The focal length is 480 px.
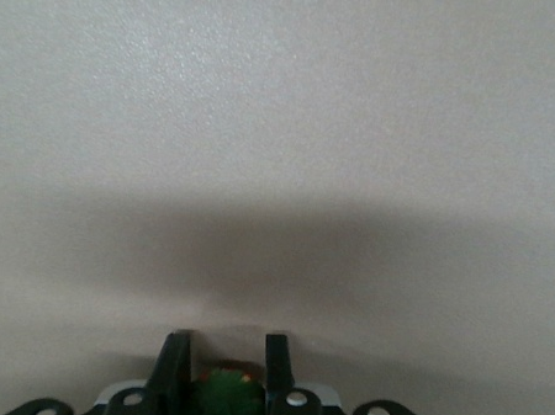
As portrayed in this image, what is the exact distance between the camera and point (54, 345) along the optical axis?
160 millimetres

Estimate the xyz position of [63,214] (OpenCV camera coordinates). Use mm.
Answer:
(-70, 2, 154)

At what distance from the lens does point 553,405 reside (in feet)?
0.562

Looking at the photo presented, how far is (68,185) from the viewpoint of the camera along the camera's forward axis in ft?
0.499

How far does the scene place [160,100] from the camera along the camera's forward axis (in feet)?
0.490

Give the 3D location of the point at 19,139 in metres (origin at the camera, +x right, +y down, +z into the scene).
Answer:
(-0.083, -0.022, 0.149)

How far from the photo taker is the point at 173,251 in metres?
0.158

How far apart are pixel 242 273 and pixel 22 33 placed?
0.342ft

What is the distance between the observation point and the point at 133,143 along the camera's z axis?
15.1 cm

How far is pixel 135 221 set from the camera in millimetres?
155

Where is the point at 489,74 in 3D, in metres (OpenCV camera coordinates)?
(0.067, -0.042, 0.152)

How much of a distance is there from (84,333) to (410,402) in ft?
0.370

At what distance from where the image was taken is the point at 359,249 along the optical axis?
160 mm

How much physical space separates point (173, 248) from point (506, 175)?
0.365 ft

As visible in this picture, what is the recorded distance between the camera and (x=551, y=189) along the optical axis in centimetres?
15.9

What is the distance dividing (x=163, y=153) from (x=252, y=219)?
3.6 centimetres

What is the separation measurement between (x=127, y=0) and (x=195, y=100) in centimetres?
3.7

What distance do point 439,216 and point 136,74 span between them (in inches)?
4.26
